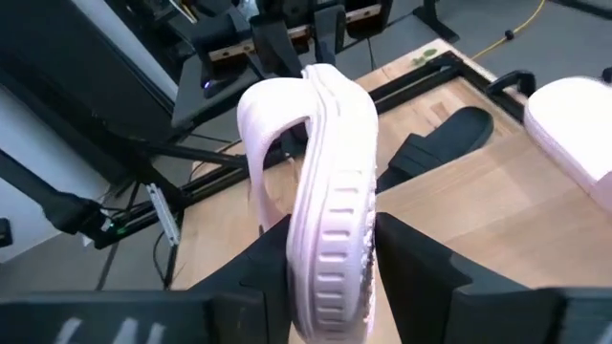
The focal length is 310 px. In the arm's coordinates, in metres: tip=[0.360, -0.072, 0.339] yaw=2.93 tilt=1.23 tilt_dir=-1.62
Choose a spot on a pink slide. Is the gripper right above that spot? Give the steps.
Pink slide: at (321, 99)
Spot straight below the gripper: (341, 225)
Offset right in the image ~ 0.009 m (measured parallel to the ground, though from here the point appears left of the landing spot)
Offset up in the image ~ 0.023 m
Image right, in the arm's axes = (cos(yaw), sin(yaw)) = (cos(2.93), sin(2.93)) = (-0.978, 0.210)
Image up, in the arm's axes = (-sin(yaw), cos(yaw)) = (-0.210, -0.978)
Move = offset right * image right + offset up * image up = 0.009 * (-0.978, 0.210) + 0.023 * (-0.210, -0.978) = (-0.014, -0.021) m
Target = tip + move = (0.360, -0.072) + (-0.014, -0.021) = (0.346, -0.093) m
Distance to move = sqrt((-0.014)**2 + (-0.021)**2) = 0.025 m
Lined up (within 0.02 m)? 0.025 >= 0.02, so no
